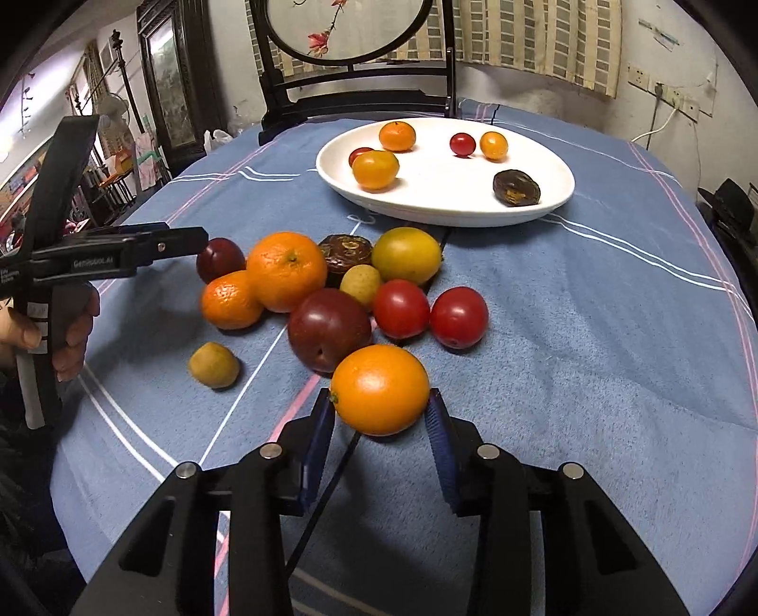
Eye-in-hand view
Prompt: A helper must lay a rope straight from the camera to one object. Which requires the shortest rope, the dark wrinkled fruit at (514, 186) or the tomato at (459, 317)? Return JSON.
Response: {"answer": "the tomato"}

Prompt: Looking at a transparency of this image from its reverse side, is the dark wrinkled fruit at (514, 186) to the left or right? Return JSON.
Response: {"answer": "left"}

